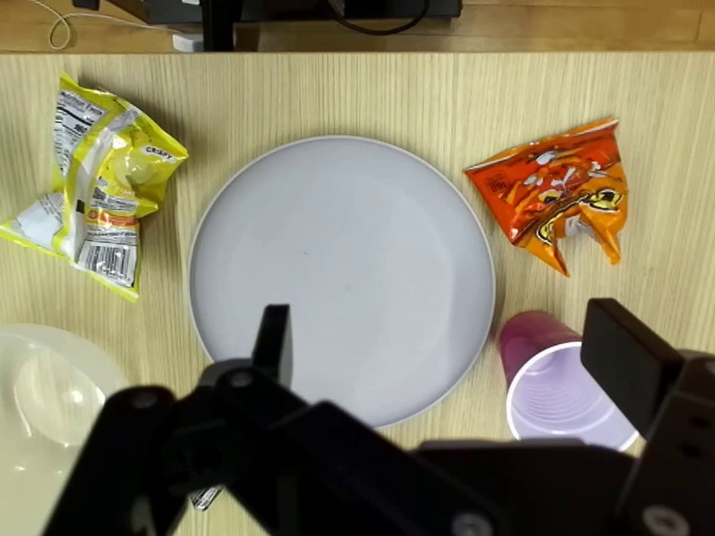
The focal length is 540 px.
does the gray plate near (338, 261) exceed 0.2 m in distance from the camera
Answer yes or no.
yes
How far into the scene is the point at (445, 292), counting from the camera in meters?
Roughly 0.474 m from the viewpoint.
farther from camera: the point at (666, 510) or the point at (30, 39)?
The more distant is the point at (30, 39).
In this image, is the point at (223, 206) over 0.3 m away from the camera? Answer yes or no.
yes
